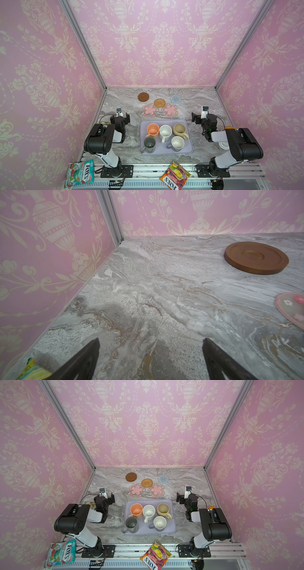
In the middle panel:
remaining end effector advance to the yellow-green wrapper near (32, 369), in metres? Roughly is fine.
The yellow-green wrapper near (32, 369): 0.01 m.
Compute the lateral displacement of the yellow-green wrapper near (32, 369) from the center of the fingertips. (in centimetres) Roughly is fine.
My estimate is 15 cm left.
